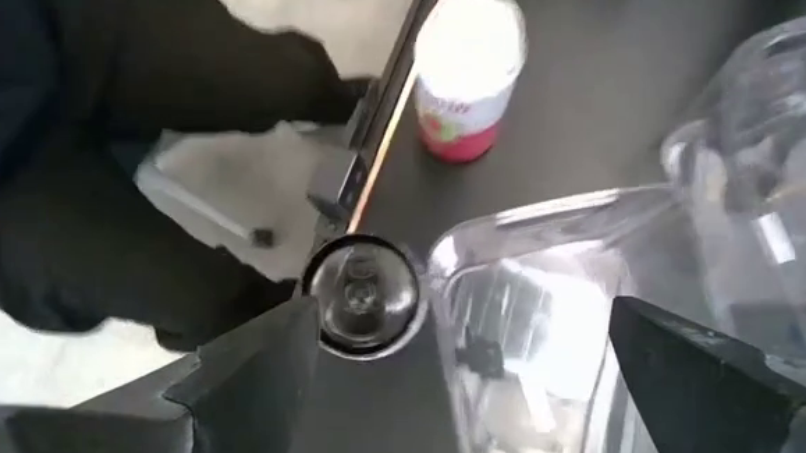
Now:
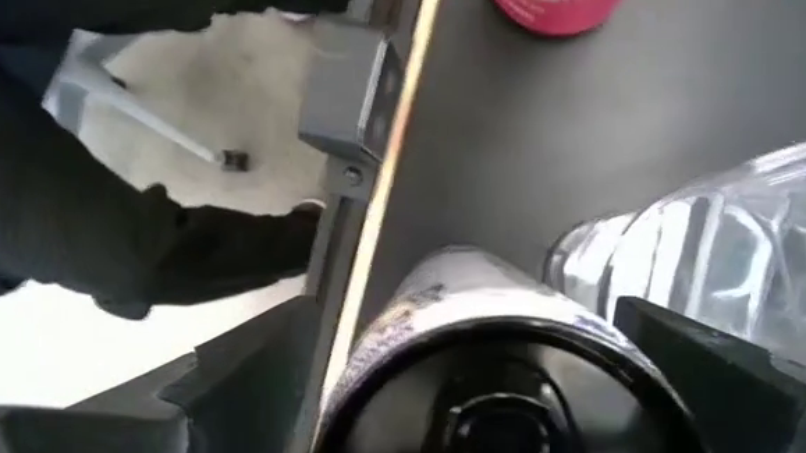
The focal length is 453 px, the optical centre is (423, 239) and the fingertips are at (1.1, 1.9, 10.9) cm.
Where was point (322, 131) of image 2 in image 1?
[321, 195]
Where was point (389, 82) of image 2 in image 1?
[357, 177]
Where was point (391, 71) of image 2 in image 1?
[360, 172]
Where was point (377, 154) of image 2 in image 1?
[348, 211]
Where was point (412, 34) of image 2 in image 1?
[375, 155]
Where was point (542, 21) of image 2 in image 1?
[450, 154]
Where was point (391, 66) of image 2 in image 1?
[360, 169]
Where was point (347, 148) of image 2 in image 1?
[331, 208]
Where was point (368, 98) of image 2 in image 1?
[345, 181]
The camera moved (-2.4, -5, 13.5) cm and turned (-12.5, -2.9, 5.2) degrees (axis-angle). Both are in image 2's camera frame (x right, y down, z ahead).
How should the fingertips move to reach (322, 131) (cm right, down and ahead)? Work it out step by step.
Match in image 1: (321, 195)
Lens distortion: small
With the camera's turn undone = (321, 195) rotated by (12.5, 2.9, -5.2) degrees = (333, 101)
Shift in y = 101 - 131 = -30 px
Pixels from centre = 101 - 239 = -138 px
Depth = (focal length * move down - pixels from centre * move ahead) / shift = (453 * (-5) - (-138) * 13.5) / (-30) = (-2265 - (-1863)) / (-30) = -402 / (-30) = 13.4 cm
Right of the camera = (x - centre x) * depth / focal length = (322 - 423) * 13.4 / 453 = -3.0 cm
Down from the camera = (y - centre y) * depth / focal length = (131 - 239) * 13.4 / 453 = -3.2 cm
From the fingertips = (right, down, depth) - fingertips = (-3.0, -3.2, 13.4) - (1.1, 1.9, 10.9) = (-4.1, -5.1, 2.5) cm
Between the fingers? no
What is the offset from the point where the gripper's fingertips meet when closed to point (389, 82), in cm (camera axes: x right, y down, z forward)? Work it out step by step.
Match in image 1: (357, 177)
Lens distortion: small, but the shift is too small to rely on once the turn is undone
Estimated depth ~ 15.1 cm
Right of the camera = (x - centre x) * depth / focal length = (389 - 423) * 15.1 / 453 = -1.1 cm
Down from the camera = (y - centre y) * depth / focal length = (82 - 239) * 15.1 / 453 = -5.2 cm
From the fingertips = (right, down, depth) - fingertips = (-1.1, -5.2, 15.1) - (1.1, 1.9, 10.9) = (-2.2, -7.1, 4.2) cm
Between the fingers? no
